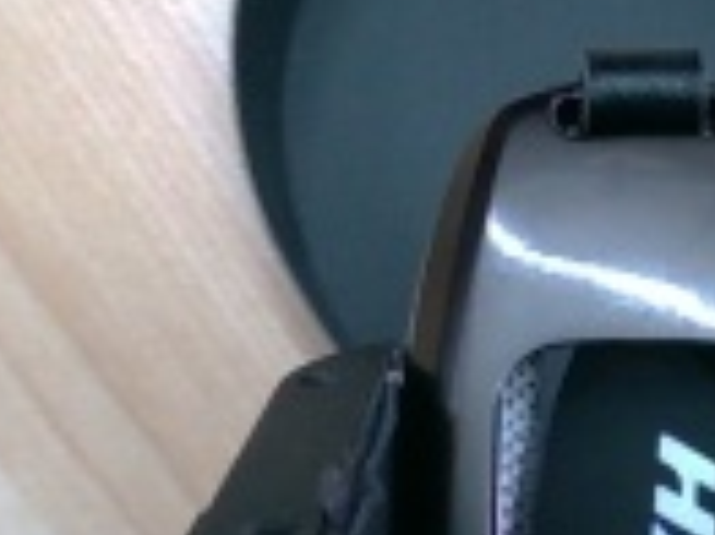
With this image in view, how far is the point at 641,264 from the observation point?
3.56 inches

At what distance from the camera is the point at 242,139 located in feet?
0.66

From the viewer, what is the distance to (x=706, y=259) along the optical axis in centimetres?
9.0

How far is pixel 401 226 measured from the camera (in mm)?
208

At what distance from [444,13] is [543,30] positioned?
1.8cm

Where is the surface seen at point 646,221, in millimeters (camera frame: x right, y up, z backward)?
(23, 4, -92)

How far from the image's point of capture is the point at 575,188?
0.10 metres

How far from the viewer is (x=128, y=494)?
20.5 centimetres

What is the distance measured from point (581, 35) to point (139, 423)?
102mm

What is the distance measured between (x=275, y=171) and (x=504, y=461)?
0.13 metres

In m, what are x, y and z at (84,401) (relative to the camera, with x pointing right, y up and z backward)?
(-0.045, -0.023, -0.210)

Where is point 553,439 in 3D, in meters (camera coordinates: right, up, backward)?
(0.015, -0.013, -0.088)

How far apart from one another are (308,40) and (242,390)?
0.208 ft

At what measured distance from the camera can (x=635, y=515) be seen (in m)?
0.09

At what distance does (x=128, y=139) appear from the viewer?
0.22 metres

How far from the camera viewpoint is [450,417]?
0.09 meters
